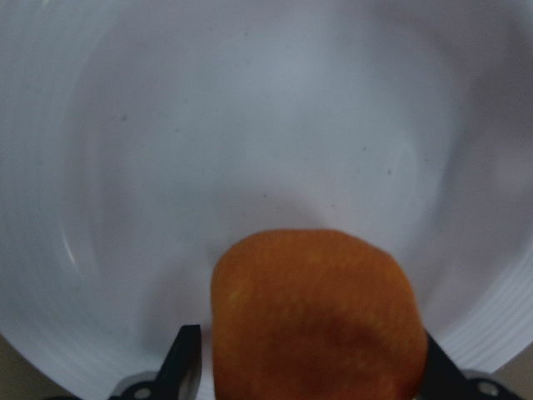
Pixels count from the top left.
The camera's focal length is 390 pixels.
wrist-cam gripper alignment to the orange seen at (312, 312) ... right by 0.0 inches and up by 1.2 inches
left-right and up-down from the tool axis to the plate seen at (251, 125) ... left by 0.7 inches and up by 3.4 inches
